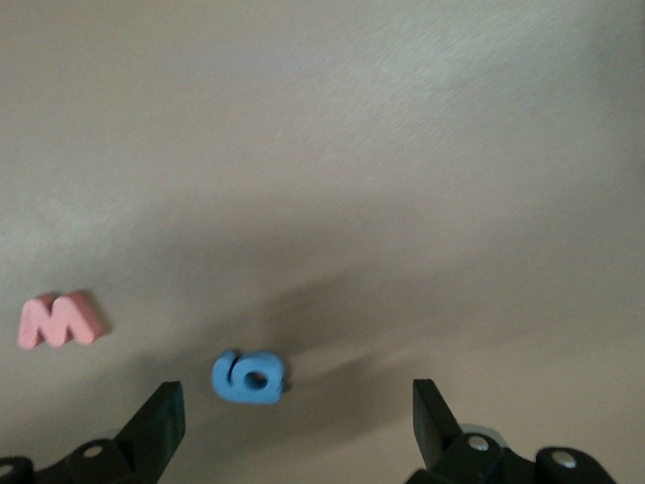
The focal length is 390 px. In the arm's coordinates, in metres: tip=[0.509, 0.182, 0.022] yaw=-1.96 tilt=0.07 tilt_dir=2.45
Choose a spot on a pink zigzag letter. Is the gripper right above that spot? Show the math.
Pink zigzag letter: pixel (54, 320)
Where the gripper would land: (303, 355)
Gap right in the picture ≈ -0.115 m
Gap up in the picture ≈ 0.022 m
Picture right, in the arm's axes = (cos(yaw), sin(yaw)) = (cos(-1.96), sin(-1.96)) = (-0.379, -0.925)
Picture up, in the arm's axes = (-sin(yaw), cos(yaw)) = (0.925, -0.379)
Move = gap right * picture right + gap up * picture up = -0.115 * (-0.379, -0.925) + 0.022 * (0.925, -0.379) = (0.064, 0.098) m
Target = tip + move = (0.509, 0.182) + (0.064, 0.098) = (0.573, 0.280) m
Length of the move = sqrt(0.064^2 + 0.098^2) = 0.117 m
Lined up (within 0.02 m)? 0.117 >= 0.02, so no
